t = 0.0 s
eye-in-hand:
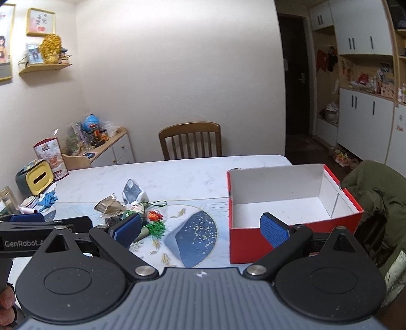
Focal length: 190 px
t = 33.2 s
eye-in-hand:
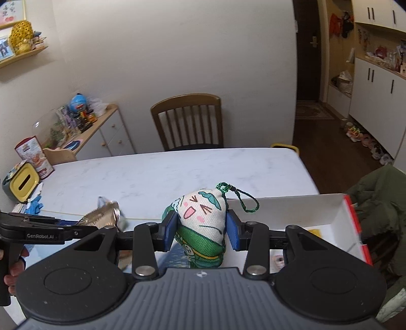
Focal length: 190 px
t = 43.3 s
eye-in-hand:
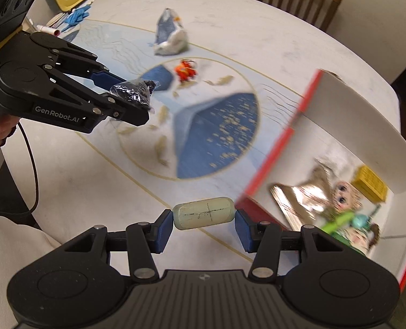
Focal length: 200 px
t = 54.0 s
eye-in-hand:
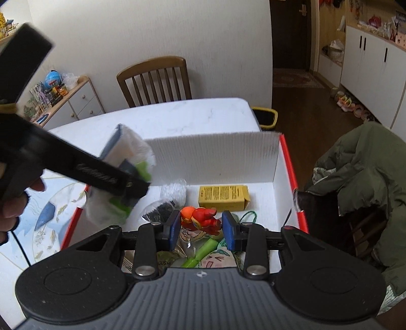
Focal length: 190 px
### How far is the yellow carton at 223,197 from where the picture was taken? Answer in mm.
282 mm

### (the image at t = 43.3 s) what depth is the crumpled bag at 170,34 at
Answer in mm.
331 mm

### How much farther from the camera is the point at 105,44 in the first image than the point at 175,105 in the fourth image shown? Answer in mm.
570 mm

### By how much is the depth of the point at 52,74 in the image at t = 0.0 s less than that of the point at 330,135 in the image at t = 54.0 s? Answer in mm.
538 mm

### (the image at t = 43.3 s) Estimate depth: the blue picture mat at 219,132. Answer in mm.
312 mm

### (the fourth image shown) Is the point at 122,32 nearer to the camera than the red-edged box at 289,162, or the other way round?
The red-edged box at 289,162

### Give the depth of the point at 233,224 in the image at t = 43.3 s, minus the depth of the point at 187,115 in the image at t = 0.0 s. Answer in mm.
-1147 mm

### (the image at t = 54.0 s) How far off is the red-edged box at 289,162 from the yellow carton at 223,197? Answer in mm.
113 mm

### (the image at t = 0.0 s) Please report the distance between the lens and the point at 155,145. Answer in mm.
1534 mm

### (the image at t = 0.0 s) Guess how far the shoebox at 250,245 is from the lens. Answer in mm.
320 mm

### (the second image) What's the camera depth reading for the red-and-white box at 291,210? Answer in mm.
352 mm

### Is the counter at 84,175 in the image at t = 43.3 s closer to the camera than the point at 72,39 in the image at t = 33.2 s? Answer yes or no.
Yes

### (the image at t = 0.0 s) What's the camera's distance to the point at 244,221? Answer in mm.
465 mm

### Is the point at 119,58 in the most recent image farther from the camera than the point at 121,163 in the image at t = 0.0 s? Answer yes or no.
No

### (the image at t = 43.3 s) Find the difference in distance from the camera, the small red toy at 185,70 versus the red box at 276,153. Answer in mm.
150 mm

